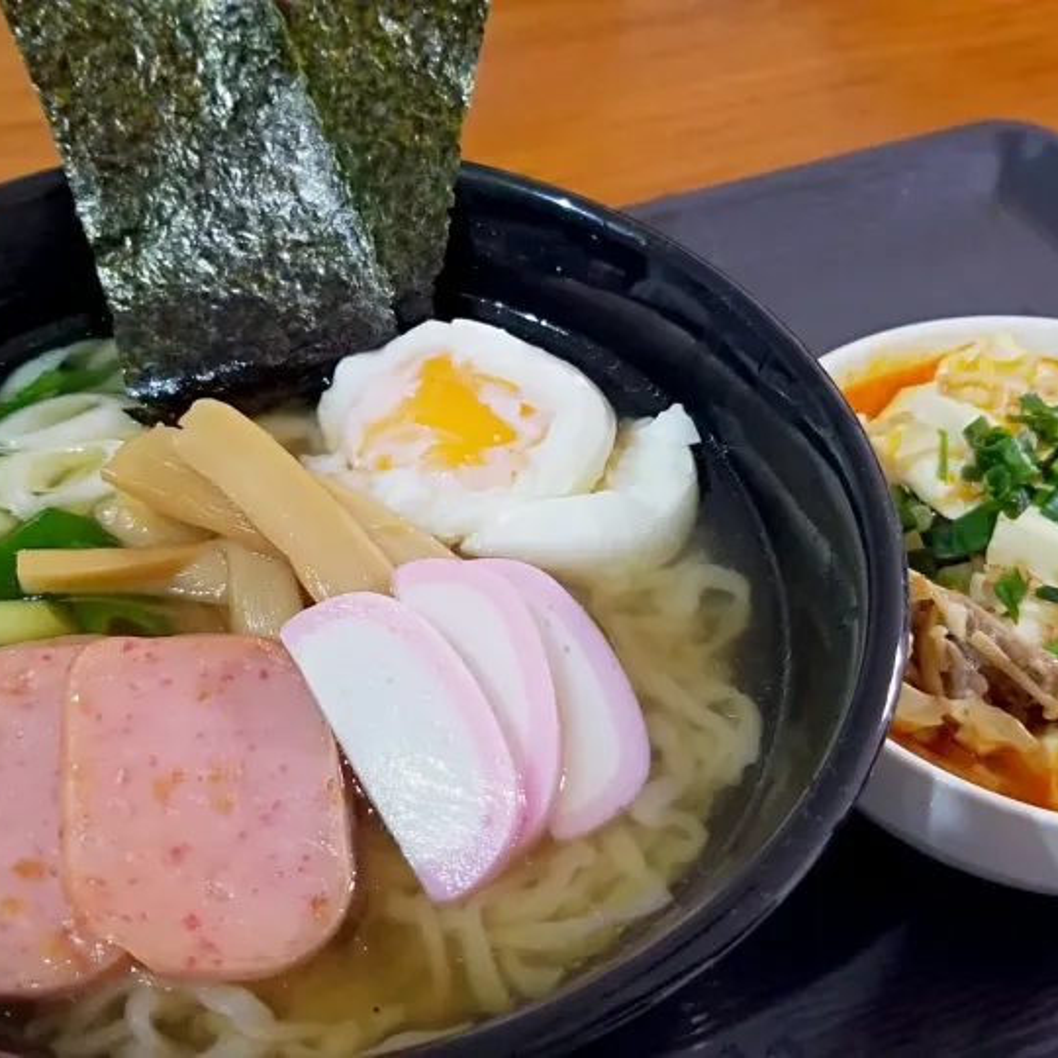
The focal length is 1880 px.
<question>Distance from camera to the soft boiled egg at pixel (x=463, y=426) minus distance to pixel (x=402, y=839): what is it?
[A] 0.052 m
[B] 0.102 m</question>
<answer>A</answer>
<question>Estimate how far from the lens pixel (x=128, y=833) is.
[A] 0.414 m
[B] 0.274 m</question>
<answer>B</answer>
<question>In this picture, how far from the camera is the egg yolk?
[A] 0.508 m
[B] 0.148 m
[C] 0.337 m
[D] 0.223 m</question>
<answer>C</answer>
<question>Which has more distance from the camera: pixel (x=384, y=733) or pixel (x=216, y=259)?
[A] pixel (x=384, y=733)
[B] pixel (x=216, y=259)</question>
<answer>B</answer>
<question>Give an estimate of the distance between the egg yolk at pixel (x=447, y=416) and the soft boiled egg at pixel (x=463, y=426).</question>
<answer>0.003 m</answer>
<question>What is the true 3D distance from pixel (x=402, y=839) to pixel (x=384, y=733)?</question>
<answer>0.016 m</answer>
